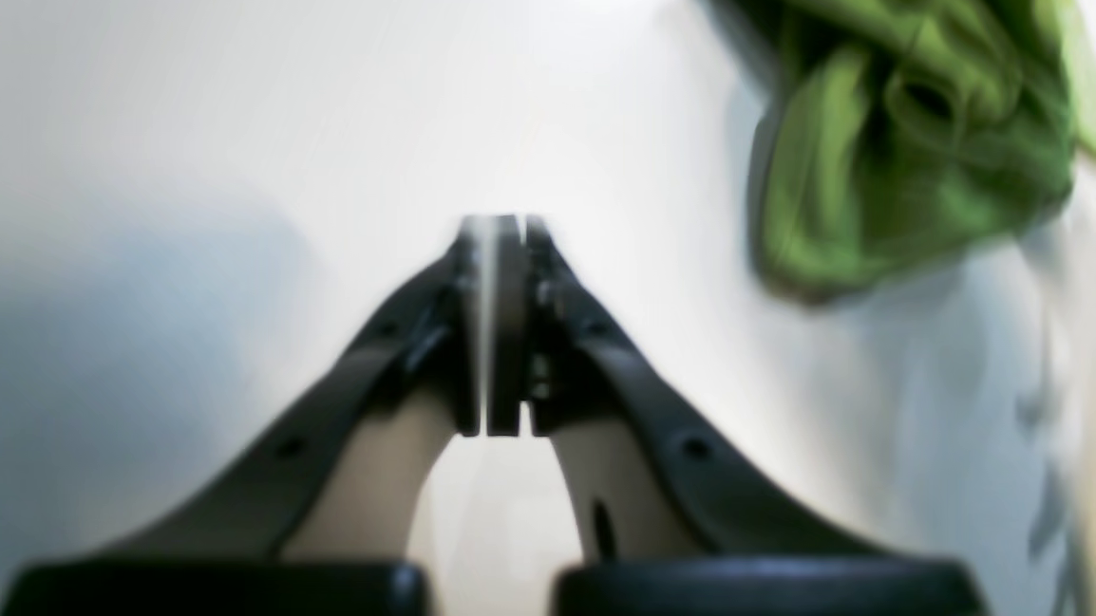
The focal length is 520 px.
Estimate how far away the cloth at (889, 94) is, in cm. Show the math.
True span ≈ 10.6 cm
Opposite edges: (782, 112), (1065, 65)
Span in pixels = sqrt((1065 - 782)^2 + (112 - 65)^2) = 287 px
Depth = focal length * true span / span in pixels = 520 * 10.6 / 287 = 19.2 cm
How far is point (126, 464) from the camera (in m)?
0.153
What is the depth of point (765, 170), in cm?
20.2
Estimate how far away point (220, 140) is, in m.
0.180
